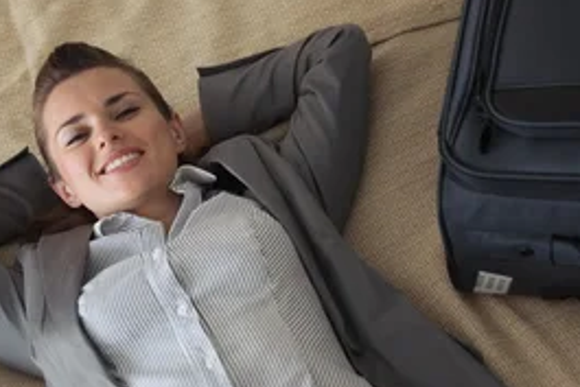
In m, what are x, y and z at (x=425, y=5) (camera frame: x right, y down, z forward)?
(0.20, -0.28, 1.59)

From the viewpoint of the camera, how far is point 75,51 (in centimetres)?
144

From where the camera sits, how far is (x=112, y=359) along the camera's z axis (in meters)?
1.25

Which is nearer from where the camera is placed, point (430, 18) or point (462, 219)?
point (462, 219)

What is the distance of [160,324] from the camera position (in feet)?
4.06

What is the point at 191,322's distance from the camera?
48.2 inches

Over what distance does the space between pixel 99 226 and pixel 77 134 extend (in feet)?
0.39

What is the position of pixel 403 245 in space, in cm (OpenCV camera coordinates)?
(14, 6, 137)

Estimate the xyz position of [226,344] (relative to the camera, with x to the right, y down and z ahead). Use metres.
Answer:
(-0.07, 0.17, 1.21)

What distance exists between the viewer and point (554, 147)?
1178mm

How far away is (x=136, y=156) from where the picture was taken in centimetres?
134

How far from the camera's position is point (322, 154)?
1383 millimetres

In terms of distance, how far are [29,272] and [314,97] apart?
432 mm

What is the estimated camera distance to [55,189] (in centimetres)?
143

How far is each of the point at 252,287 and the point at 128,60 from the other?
52cm

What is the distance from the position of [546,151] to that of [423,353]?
0.26m

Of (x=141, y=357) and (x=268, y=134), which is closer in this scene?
(x=141, y=357)

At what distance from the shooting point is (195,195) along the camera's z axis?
53.9 inches

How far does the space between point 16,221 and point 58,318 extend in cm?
22

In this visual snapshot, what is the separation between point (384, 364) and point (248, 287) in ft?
0.58

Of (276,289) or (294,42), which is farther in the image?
(294,42)
